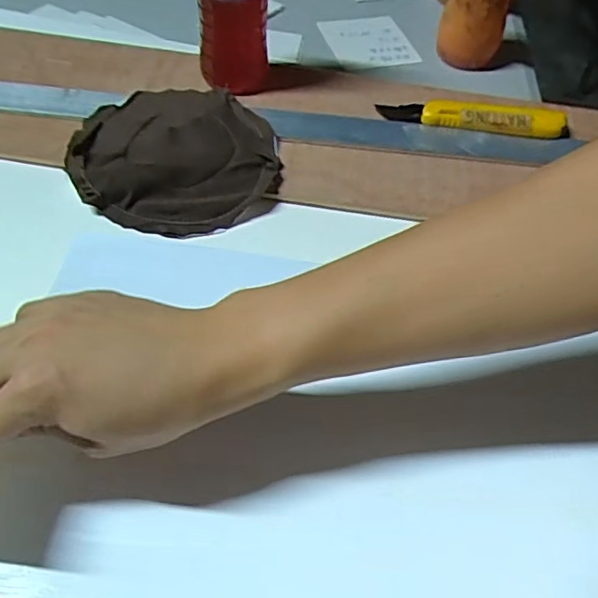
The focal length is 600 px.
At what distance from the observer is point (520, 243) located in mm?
262

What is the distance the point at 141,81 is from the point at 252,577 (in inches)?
17.45

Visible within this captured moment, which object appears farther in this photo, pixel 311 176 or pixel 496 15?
pixel 496 15

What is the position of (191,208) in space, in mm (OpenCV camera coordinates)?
(-83, -70, 463)

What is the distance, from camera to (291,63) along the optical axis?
607 mm

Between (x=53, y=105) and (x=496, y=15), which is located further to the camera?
(x=496, y=15)

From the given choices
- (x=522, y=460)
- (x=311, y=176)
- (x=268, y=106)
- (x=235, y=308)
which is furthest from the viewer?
(x=268, y=106)

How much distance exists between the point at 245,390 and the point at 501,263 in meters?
0.128

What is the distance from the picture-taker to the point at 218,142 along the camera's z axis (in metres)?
0.500

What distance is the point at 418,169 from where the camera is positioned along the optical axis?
0.506 metres

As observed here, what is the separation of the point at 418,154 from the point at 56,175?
0.302m

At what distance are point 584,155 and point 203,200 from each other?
0.284 meters

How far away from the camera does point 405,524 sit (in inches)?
13.09

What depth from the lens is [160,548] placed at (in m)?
0.316

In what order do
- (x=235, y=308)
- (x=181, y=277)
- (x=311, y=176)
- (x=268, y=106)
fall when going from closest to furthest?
(x=235, y=308) < (x=181, y=277) < (x=311, y=176) < (x=268, y=106)

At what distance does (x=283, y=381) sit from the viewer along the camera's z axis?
279 millimetres

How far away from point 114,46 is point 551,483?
548 mm

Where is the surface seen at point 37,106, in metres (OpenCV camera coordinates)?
(-0.226, -0.166, 0.520)

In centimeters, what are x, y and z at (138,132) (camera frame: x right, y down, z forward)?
(-13.1, -13.6, 49.3)

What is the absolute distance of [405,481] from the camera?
34.4 cm

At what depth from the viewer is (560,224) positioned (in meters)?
0.258

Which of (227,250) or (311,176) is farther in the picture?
(311,176)

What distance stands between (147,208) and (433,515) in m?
0.295
